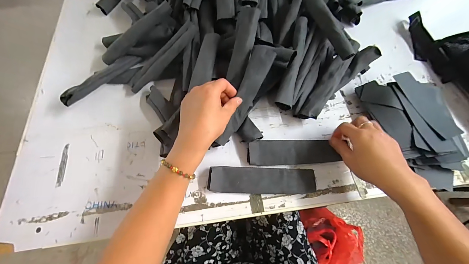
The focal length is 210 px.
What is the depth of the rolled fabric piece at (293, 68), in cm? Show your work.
Edges: (304, 16), (282, 108)
Real size ≈ 17.1 cm
Apparent size = √((304 − 282)² + (108 − 16)²) = 95 px
Depth = focal length × real size ÷ apparent size = 210 × 17.1 ÷ 95 = 37.8 cm
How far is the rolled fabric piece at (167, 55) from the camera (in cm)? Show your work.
Edges: (193, 23), (133, 92)
Real size ≈ 18.9 cm
Apparent size = √((193 − 133)² + (92 − 23)²) = 91 px
Depth = focal length × real size ÷ apparent size = 210 × 18.9 ÷ 91 = 43.6 cm
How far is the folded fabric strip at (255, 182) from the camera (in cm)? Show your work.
Edges: (208, 179), (315, 182)
Real size ≈ 19.1 cm
Apparent size = √((315 − 208)² + (182 − 179)²) = 107 px
Depth = focal length × real size ÷ apparent size = 210 × 19.1 ÷ 107 = 37.5 cm
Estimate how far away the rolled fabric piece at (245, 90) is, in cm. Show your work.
Edges: (266, 45), (224, 145)
Real size ≈ 19.2 cm
Apparent size = √((266 − 224)² + (145 − 45)²) = 108 px
Depth = focal length × real size ÷ apparent size = 210 × 19.2 ÷ 108 = 37.3 cm
